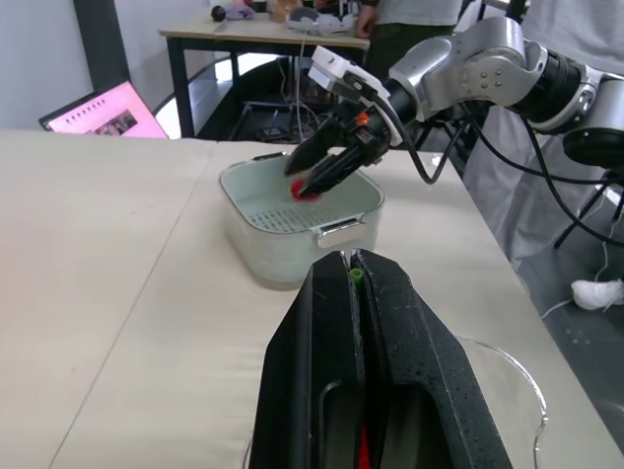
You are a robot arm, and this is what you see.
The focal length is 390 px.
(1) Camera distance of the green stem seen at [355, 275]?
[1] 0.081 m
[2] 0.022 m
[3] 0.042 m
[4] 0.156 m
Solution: [1] 0.081 m
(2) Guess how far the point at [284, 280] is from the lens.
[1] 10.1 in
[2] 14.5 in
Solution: [2] 14.5 in
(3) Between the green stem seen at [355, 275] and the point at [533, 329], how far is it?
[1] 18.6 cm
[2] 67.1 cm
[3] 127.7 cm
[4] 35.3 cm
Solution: [4] 35.3 cm
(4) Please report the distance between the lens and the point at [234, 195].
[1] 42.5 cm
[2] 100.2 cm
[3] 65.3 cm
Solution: [1] 42.5 cm
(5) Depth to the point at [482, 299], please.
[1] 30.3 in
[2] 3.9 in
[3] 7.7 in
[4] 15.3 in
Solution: [4] 15.3 in
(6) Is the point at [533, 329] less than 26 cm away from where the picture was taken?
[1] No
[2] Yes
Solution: [1] No
